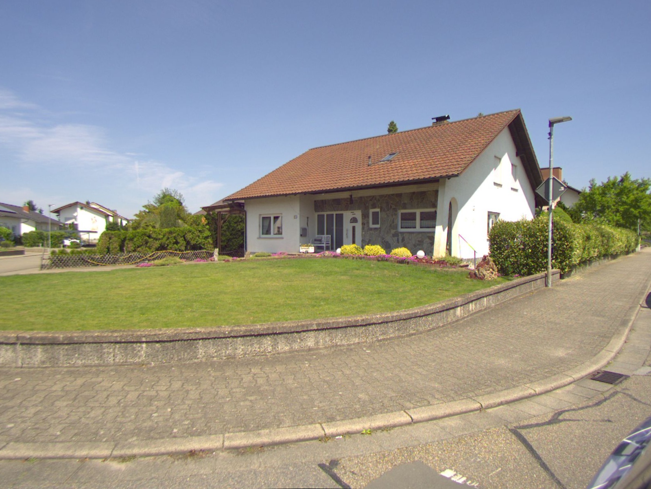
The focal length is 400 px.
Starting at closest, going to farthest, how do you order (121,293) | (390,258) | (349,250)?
(121,293), (390,258), (349,250)

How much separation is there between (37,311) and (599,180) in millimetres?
41742

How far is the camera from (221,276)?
512 inches

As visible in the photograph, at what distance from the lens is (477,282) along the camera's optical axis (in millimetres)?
12304

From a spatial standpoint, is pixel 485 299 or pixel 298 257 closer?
pixel 485 299

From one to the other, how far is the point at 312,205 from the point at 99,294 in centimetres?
1390

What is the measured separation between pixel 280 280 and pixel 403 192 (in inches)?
351

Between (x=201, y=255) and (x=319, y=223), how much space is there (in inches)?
349

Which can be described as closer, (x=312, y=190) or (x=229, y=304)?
(x=229, y=304)

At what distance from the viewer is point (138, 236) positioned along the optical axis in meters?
23.3

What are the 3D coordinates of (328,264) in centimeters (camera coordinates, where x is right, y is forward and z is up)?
(10, 1516, -73)

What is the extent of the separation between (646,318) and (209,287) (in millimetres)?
9630

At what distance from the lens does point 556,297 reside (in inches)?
391

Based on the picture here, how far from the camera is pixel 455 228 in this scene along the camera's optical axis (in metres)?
17.2

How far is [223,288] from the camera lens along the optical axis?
34.8ft

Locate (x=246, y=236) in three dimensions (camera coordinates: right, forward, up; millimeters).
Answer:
(-4792, 24276, 442)

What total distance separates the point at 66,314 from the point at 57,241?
178 feet

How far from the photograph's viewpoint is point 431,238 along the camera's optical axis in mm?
18049

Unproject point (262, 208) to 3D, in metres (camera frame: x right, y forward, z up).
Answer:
(-3.68, 23.39, 1.99)

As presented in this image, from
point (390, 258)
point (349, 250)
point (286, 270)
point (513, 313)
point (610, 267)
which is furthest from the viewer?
point (610, 267)

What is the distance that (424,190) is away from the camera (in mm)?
18183

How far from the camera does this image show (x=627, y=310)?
8.47m

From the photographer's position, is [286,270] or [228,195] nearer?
[286,270]
